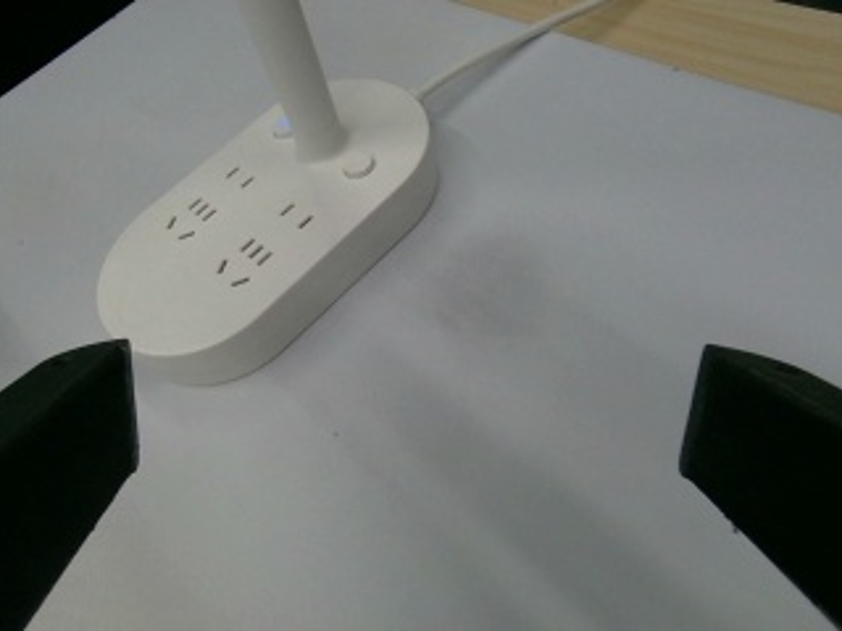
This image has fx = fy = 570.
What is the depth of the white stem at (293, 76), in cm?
22.8
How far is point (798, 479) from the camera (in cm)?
7.2
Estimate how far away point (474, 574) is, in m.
0.187
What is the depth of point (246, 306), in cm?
23.4
